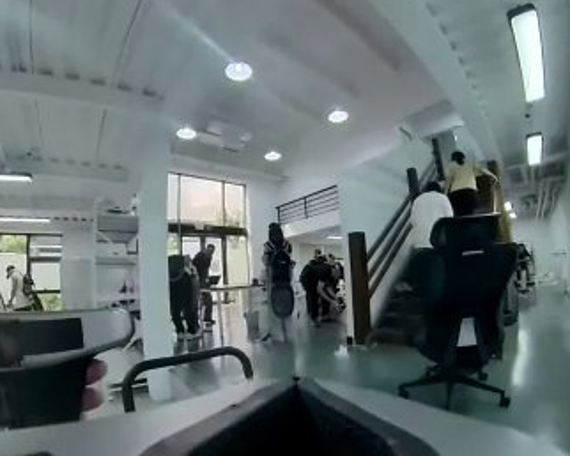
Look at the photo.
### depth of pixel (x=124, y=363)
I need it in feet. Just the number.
8.9

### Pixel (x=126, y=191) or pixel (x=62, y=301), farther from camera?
pixel (x=62, y=301)

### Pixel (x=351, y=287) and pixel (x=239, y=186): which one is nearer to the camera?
pixel (x=351, y=287)

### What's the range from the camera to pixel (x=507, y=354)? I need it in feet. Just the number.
5.7

